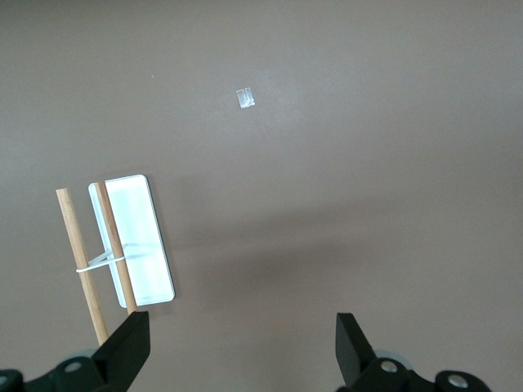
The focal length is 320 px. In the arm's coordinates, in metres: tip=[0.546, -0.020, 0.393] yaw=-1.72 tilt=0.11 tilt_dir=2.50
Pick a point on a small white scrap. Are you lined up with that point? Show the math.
Small white scrap: pixel (246, 98)
Where the gripper would land: (269, 193)
Gap right in the image ≈ -0.038 m
Gap up in the image ≈ 0.162 m
Image right, in the arm's axes = (cos(yaw), sin(yaw)) = (cos(-1.72), sin(-1.72)) = (-0.149, -0.989)
Image up, in the arm's axes = (-sin(yaw), cos(yaw)) = (0.989, -0.149)
Move = gap right × image right + gap up × image up = -0.038 × (-0.149, -0.989) + 0.162 × (0.989, -0.149) = (0.166, 0.013) m
Goal = tip + move = (0.546, -0.020) + (0.166, 0.013) = (0.712, -0.007) m
Distance to move = √(0.166² + 0.013²) = 0.167 m
Lined up (within 0.02 m)? 0.167 ≥ 0.02, so no
